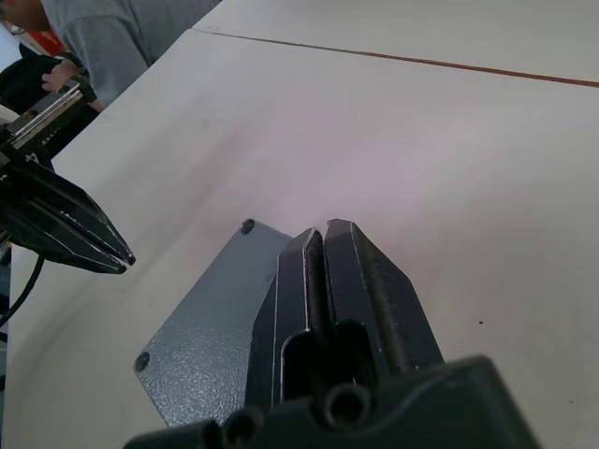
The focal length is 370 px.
The distance from the camera to pixel (x=185, y=341) minus the distance to pixel (x=326, y=267) comes out to 4cm.
The camera is separated from pixel (x=248, y=285) by 12cm.
The distance separating pixel (x=207, y=20) and pixel (x=185, y=341) is roughly 46cm.
From the look of it, pixel (x=207, y=20) is 47cm from the camera.
For pixel (x=137, y=291) versus pixel (x=35, y=197), closer to the camera is pixel (x=35, y=197).
The distance from the camera to pixel (x=158, y=257) is 22cm.
